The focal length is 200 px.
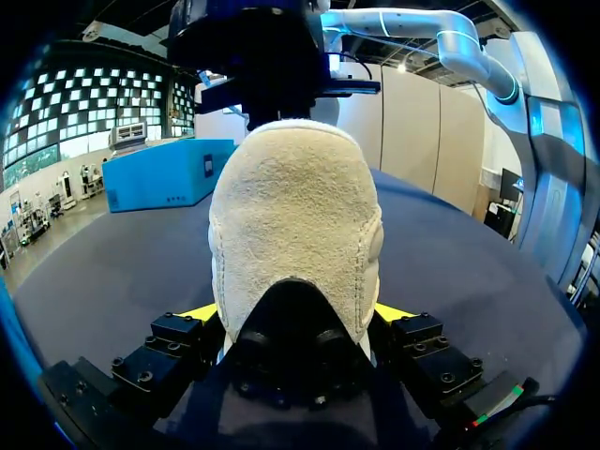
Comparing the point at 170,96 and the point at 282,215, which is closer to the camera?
the point at 282,215

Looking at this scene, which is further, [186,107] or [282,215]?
[186,107]

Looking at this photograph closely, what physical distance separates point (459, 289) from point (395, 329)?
140 mm

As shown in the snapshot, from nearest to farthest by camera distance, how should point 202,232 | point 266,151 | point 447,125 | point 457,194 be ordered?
point 266,151 → point 202,232 → point 447,125 → point 457,194

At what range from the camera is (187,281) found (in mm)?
164

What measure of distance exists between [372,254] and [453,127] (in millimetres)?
2827

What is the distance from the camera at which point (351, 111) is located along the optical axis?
6.056 feet

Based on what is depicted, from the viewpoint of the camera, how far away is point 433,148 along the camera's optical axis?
6.083ft

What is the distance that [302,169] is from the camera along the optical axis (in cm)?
6.9

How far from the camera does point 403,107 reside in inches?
67.76

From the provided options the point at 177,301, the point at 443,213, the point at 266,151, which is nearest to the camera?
the point at 266,151

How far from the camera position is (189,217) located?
1.047ft

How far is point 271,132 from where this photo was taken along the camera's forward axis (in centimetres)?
6.8

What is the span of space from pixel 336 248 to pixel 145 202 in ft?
1.558

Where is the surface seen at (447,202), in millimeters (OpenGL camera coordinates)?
(411, 73, -430)

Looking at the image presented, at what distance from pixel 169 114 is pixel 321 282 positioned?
6.831 meters

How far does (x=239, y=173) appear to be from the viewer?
2.78 inches

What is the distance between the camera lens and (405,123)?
5.900 ft

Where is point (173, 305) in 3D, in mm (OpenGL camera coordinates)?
(-105, -64, -134)

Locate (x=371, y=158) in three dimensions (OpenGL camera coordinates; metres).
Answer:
(0.829, 0.798, -2.037)

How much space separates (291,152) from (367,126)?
7.442 feet

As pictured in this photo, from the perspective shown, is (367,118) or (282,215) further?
(367,118)

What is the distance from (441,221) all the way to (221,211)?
0.385 meters
